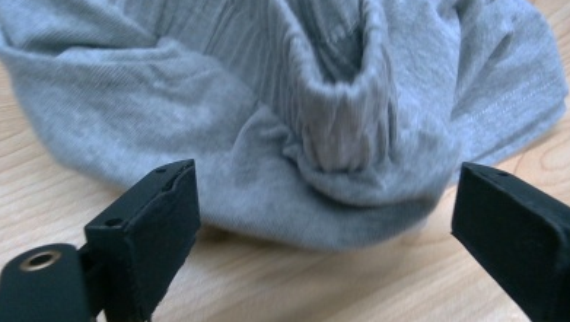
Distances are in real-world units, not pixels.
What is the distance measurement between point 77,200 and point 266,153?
0.087 m

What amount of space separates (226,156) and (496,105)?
15.4cm

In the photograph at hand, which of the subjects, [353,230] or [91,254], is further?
[353,230]

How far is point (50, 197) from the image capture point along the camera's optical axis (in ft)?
0.462

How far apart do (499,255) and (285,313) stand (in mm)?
78

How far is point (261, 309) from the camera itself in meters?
0.121

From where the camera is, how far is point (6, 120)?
6.35 inches

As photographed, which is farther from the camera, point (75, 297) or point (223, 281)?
point (223, 281)

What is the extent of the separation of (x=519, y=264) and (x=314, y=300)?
0.076m

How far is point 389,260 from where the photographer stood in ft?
0.440

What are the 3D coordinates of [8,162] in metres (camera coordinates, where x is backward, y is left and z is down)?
(-0.148, 0.127, 0.001)

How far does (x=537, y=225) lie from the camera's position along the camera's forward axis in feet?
0.207

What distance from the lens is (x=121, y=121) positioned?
0.378 ft

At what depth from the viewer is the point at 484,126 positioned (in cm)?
16.9

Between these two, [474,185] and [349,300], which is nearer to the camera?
[474,185]

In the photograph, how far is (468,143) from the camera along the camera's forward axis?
0.540 ft

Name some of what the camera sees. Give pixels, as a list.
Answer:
- cloth [350,108]

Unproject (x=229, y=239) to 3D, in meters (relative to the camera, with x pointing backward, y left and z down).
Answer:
(-0.135, 0.023, 0.033)
